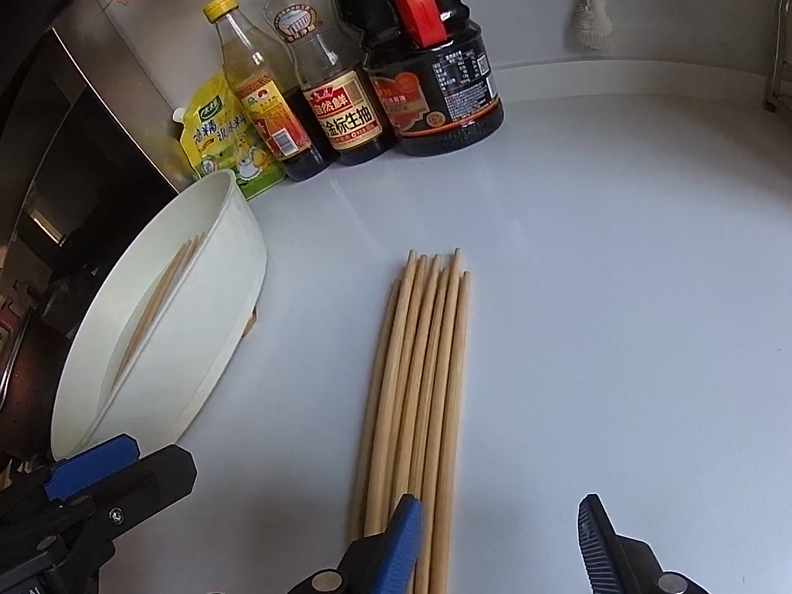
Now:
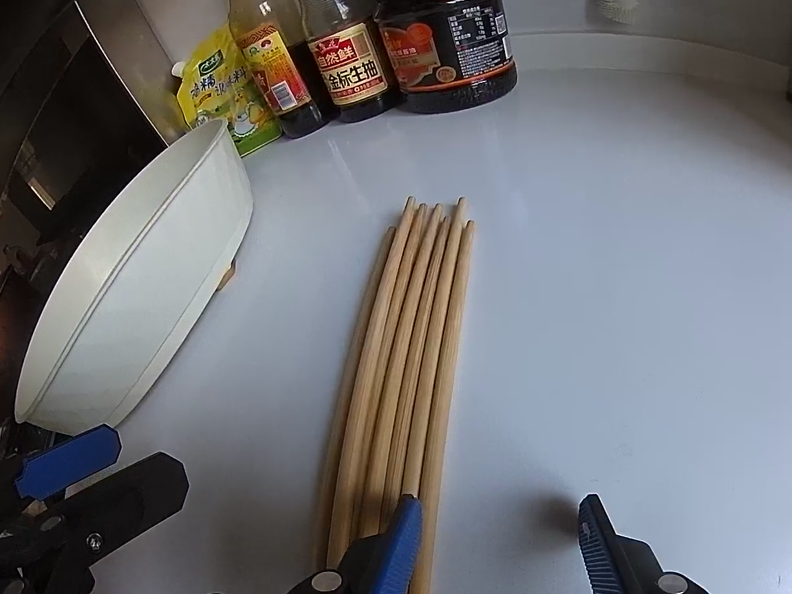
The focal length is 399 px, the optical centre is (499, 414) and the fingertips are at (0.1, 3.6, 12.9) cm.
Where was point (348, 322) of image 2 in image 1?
[365, 366]
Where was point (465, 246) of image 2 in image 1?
[463, 295]
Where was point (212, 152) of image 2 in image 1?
[226, 210]
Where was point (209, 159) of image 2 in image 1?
[224, 217]
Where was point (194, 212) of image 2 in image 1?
[215, 268]
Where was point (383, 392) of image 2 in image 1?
[400, 430]
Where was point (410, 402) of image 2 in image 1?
[423, 438]
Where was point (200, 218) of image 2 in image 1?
[222, 274]
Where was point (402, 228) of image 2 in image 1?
[406, 279]
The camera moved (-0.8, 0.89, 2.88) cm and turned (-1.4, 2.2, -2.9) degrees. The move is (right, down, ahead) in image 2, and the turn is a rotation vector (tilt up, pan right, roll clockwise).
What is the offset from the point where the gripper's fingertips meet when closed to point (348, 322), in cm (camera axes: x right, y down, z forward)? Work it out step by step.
In image 1: (365, 366)
Lens distortion: too large to triangulate
Estimated depth ≈ 17.5 cm
Right of the camera ≈ -7.1 cm
Down from the camera ≈ -4.4 cm
Offset = (right, down, depth) − fingertips = (-7.1, -4.4, 17.5) − (0.1, 3.6, 12.9) = (-7.2, -8.0, 4.6) cm
Between the fingers? no
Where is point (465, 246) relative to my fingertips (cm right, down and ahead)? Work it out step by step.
In image 1: (463, 295)
Lens distortion: too large to triangulate
Estimated depth ≈ 17.6 cm
Right of the camera ≈ -1.6 cm
Down from the camera ≈ -7.9 cm
Offset = (right, down, depth) − fingertips = (-1.6, -7.9, 17.6) − (0.1, 3.6, 12.9) = (-1.7, -11.5, 4.7) cm
Between the fingers? no
